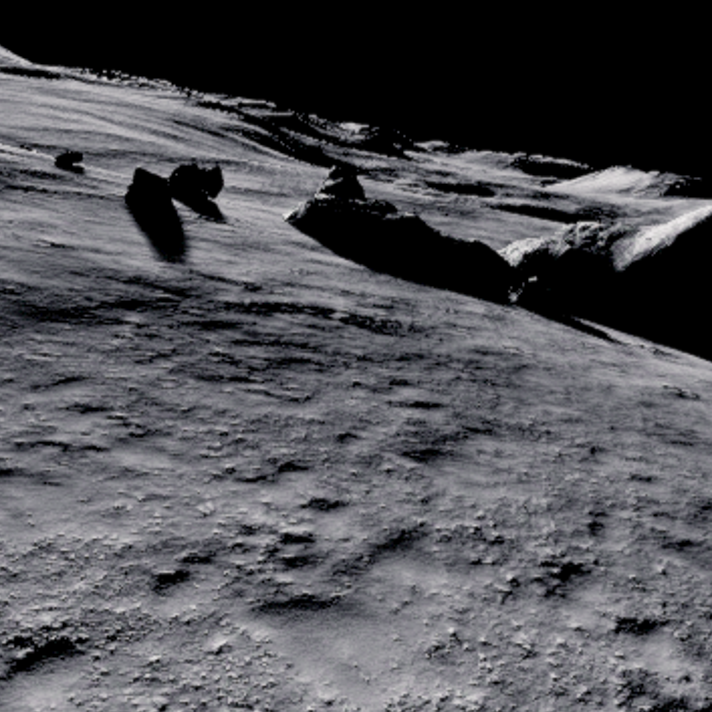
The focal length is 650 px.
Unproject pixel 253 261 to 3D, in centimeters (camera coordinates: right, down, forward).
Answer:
(-302, -293, 2009)

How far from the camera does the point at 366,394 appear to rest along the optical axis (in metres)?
12.4

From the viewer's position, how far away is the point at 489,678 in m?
6.42

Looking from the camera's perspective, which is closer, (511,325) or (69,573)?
(69,573)

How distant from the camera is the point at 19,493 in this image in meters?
8.20

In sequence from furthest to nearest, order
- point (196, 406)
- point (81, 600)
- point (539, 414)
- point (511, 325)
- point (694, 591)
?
point (511, 325), point (539, 414), point (196, 406), point (694, 591), point (81, 600)

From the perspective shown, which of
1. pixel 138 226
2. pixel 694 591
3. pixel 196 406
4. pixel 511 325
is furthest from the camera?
pixel 138 226

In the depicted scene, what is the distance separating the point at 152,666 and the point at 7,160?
2612 centimetres

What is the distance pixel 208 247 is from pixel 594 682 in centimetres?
1704

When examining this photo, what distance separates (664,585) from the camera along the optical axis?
8.18m

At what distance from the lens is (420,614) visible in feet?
23.5

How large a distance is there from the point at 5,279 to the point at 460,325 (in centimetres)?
1097

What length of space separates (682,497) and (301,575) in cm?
687

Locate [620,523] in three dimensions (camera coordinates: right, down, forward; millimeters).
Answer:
(4018, 2519, 9451)

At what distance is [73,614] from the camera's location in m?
6.56

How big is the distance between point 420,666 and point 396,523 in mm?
2376

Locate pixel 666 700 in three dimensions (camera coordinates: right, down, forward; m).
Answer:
(3.19, 3.52, 6.42)

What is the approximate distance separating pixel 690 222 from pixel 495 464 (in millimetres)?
22779

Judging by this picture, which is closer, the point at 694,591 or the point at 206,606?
the point at 206,606

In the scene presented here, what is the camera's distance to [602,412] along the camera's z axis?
1360 cm

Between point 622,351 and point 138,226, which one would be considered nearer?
point 622,351

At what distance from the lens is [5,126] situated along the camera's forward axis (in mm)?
80539

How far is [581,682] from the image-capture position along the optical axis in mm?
6514
